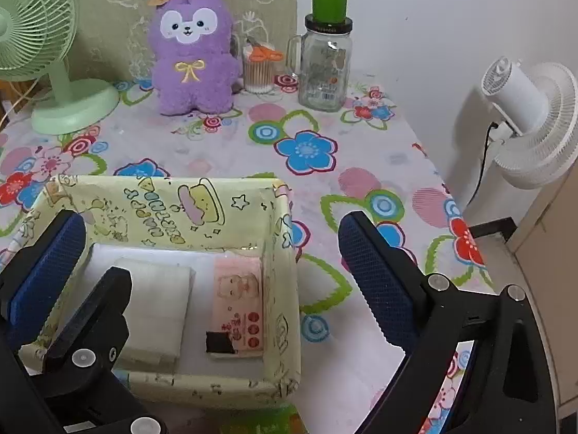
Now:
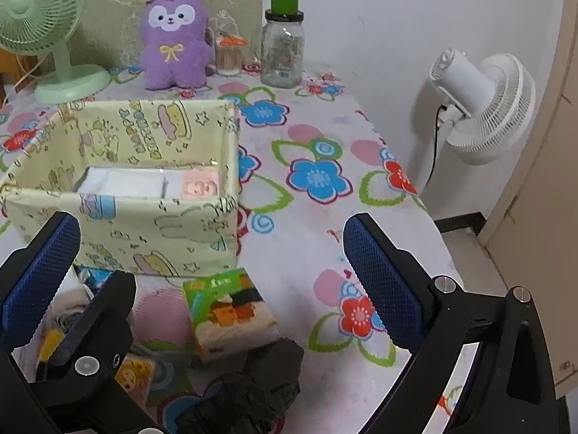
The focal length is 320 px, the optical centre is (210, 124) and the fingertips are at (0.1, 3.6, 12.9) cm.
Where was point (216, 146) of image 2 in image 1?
[258, 232]
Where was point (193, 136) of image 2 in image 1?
[227, 222]
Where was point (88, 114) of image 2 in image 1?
[84, 192]
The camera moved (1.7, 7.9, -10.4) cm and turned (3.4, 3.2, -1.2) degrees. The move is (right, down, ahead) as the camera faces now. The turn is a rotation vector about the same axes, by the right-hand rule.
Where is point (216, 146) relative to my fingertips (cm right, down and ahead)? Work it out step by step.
In image 1: (258, 232)
Lens distortion: small
Without the rotation = (258, 232) rotated by (-3.4, -3.2, 1.2) degrees = (238, 254)
Disparity in y = 254 − 146 = 108 px
Pixels from centre = 254 − 124 = 130 px
Depth = (focal length × move down − pixels from centre × move ahead) / disparity = (320 × 7.9 − 130 × (-10.4)) / 108 = (2528 − (-1352)) / 108 = 3880 / 108 = 35.9 cm
Right of the camera = (x − centre x) × depth / focal length = (216 − 210) × 35.9 / 320 = 0.7 cm
Down from the camera = (y − centre y) × depth / focal length = (146 − 124) × 35.9 / 320 = 2.5 cm
Offset = (right, down, depth) − fingertips = (0.7, 2.5, 35.9) − (0.1, 3.6, 12.9) = (0.6, -1.1, 23.0) cm
Between the fingers? no
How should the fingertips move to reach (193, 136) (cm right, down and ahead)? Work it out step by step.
In image 1: (227, 222)
Lens distortion: small
Without the rotation = (227, 222) rotated by (-3.4, -3.2, 1.2) degrees = (207, 243)
Disparity in y = 243 − 136 = 107 px
Pixels from centre = 243 − 124 = 119 px
Depth = (focal length × move down − pixels from centre × move ahead) / disparity = (320 × 7.9 − 119 × (-10.4)) / 107 = (2528 − (-1237.6)) / 107 = 3765.6 / 107 = 35.2 cm
Right of the camera = (x − centre x) × depth / focal length = (193 − 210) × 35.2 / 320 = -1.9 cm
Down from the camera = (y − centre y) × depth / focal length = (136 − 124) × 35.2 / 320 = 1.3 cm
Offset = (right, down, depth) − fingertips = (-1.9, 1.3, 35.2) − (0.1, 3.6, 12.9) = (-2.0, -2.3, 22.3) cm
Between the fingers? no
